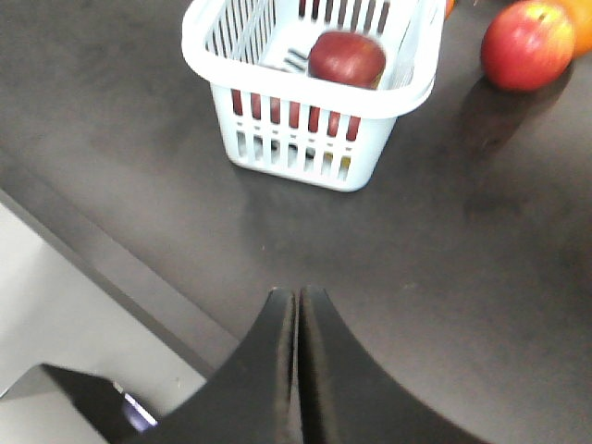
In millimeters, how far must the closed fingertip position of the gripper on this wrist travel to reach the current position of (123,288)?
236

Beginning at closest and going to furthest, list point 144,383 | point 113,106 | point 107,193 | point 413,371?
1. point 413,371
2. point 107,193
3. point 113,106
4. point 144,383

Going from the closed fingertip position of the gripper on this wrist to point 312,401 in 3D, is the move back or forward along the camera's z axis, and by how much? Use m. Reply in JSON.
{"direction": "back", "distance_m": 0.035}

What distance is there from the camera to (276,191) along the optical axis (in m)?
0.464

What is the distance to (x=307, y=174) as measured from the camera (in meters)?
0.450

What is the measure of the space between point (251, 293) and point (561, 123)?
0.409 metres

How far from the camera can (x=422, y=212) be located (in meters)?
0.458

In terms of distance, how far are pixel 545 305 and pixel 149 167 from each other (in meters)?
0.395

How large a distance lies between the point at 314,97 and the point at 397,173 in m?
0.178

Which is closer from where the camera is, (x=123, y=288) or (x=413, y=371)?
(x=123, y=288)

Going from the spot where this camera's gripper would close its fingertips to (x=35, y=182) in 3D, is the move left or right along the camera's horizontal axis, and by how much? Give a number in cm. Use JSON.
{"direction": "left", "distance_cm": 20.7}

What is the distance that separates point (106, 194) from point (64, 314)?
2.336ft

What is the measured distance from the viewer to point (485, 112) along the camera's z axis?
53.7cm

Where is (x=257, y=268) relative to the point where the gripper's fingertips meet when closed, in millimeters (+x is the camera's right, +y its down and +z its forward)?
(-34, 26, 294)

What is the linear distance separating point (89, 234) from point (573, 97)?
55.7 cm

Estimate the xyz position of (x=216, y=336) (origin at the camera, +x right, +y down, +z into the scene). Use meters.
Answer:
(-0.052, 0.085, 0.304)

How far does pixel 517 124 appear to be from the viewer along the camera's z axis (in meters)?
0.530

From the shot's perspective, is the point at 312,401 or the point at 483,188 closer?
the point at 312,401

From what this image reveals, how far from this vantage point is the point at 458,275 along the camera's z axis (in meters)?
0.422

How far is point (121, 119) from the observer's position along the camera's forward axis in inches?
19.77

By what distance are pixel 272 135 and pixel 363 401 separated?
0.357m

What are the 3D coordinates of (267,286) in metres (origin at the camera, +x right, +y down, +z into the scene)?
(-0.025, 0.070, 0.405)

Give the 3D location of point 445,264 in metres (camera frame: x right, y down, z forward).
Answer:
(0.139, 0.053, 0.428)

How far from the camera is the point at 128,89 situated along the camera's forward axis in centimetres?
52.8

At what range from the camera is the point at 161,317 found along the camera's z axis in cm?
31.1

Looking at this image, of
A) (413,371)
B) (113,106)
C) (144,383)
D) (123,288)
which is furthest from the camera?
(144,383)

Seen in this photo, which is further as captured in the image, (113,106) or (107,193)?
(113,106)
